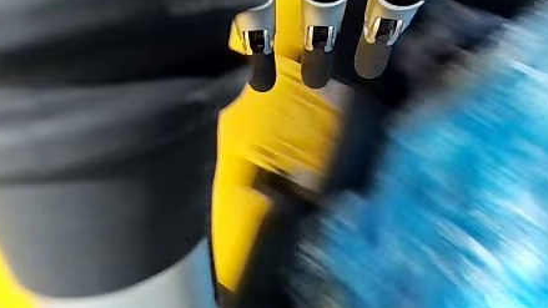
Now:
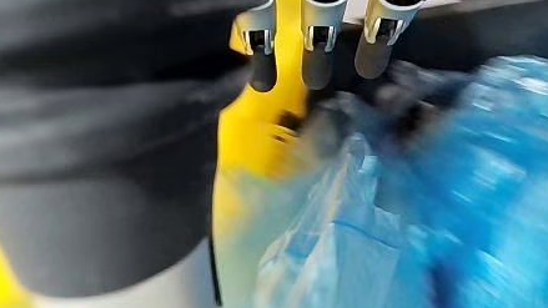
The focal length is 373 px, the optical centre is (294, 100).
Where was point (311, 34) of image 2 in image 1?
on the gripper
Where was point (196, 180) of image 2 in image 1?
on the gripper
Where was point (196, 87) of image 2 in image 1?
on the gripper
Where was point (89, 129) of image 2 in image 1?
on the gripper
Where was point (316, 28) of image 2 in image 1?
on the gripper
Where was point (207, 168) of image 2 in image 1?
on the gripper
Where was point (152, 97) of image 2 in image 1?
on the gripper
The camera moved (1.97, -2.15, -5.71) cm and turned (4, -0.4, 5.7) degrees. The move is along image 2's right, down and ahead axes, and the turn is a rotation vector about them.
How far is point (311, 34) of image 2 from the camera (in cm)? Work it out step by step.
Match in image 1: it moves with the camera, so can't triangulate
Depth by eye ≈ 15.0 cm
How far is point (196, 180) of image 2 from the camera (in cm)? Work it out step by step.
Match in image 1: it moves with the camera, so can't triangulate
Depth by eye ≈ 6.0 cm
